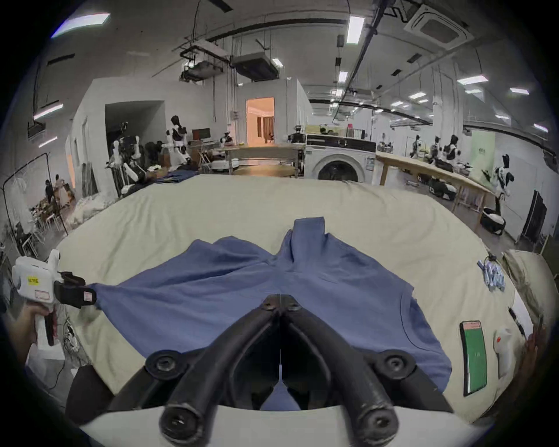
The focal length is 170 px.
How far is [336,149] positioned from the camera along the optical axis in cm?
117.6

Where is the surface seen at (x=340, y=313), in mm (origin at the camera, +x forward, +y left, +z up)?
(217, -92, -137)

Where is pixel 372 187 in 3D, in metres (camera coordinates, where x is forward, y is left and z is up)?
(0.809, -0.511, 0.199)

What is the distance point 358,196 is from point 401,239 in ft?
1.093

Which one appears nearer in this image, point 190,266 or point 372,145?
point 190,266

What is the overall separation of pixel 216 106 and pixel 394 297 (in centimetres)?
683.9

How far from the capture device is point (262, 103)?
5389mm

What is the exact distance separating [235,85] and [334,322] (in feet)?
23.964

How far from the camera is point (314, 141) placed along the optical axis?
47.16 inches

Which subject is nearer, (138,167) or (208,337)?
(208,337)

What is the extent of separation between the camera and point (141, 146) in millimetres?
3396

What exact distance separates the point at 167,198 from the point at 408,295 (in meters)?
0.943

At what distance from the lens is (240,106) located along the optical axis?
5.305 meters

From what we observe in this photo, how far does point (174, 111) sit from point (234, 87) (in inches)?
101.90

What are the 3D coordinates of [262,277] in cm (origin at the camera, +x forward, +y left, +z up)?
(28.6, 3.0, -9.7)

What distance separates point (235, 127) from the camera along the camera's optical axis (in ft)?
18.354

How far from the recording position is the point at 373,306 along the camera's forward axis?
21.2 cm

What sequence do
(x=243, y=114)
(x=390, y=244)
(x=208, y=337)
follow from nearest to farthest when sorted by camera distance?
(x=208, y=337) < (x=390, y=244) < (x=243, y=114)

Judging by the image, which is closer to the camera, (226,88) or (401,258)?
(401,258)

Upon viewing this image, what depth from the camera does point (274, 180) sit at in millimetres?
928

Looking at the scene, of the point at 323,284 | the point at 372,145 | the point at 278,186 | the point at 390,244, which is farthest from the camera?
the point at 372,145

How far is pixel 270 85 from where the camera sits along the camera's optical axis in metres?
4.732

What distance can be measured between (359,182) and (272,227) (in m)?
1.127
